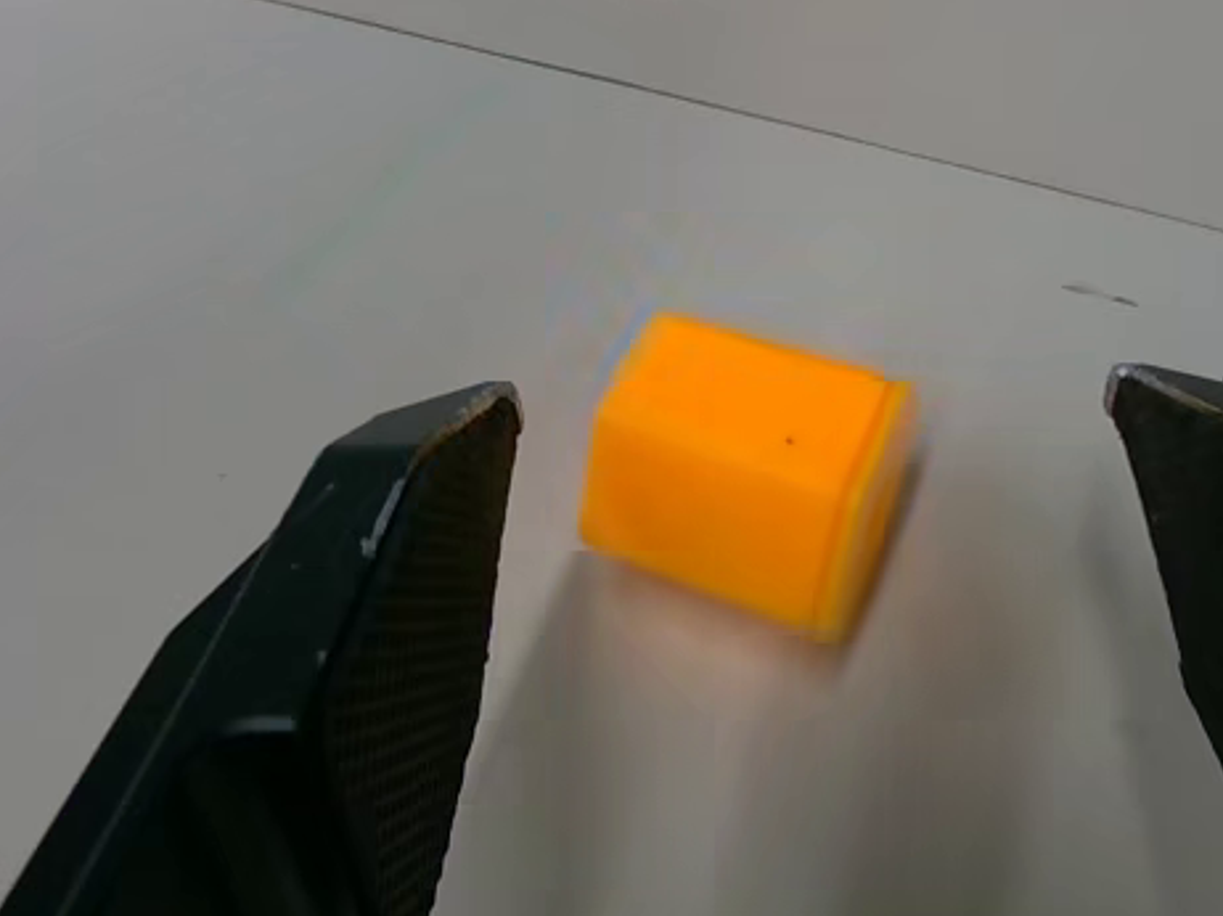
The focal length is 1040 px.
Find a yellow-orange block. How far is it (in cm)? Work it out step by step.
Position in the image: (750, 469)
Edge pixels: (705, 596), (785, 344)
Size in the image = √((785 − 705)² + (596 − 344)²) = 264 px
Real size ≈ 2.8 cm
Distance from the camera = focal length × real size ÷ size in the image = 1040 × 2.8 ÷ 264 = 11.0 cm
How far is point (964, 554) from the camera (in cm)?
12.3
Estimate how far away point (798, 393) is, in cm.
10.7
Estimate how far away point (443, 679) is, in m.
0.077
